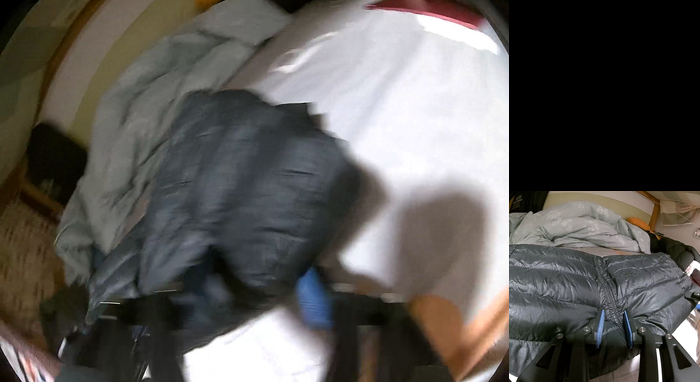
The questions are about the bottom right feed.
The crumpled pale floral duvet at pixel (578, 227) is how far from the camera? 15.4 inches.
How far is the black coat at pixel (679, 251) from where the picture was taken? 21.7 inches.
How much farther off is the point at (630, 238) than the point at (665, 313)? 19.1 inches.
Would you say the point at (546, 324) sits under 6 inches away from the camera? Yes.
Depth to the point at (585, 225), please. 15.4 inches.
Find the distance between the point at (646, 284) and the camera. 5.8 inches.
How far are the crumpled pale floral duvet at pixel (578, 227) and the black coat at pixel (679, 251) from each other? 32.5 inches.
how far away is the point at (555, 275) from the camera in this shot 5.0 inches.
